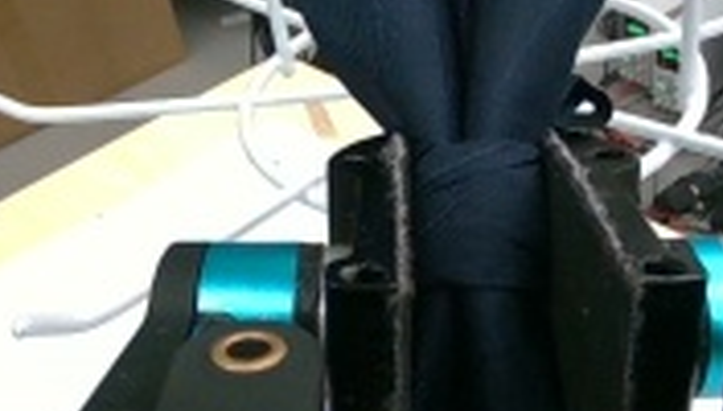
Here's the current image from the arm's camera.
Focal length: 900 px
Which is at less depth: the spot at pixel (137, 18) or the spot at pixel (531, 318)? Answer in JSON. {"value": "spot at pixel (531, 318)"}
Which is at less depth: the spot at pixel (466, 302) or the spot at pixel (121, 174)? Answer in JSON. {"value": "spot at pixel (466, 302)"}
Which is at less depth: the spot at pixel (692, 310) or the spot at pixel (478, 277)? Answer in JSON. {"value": "spot at pixel (692, 310)"}
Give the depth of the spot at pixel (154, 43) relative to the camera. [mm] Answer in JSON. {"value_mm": 2088}
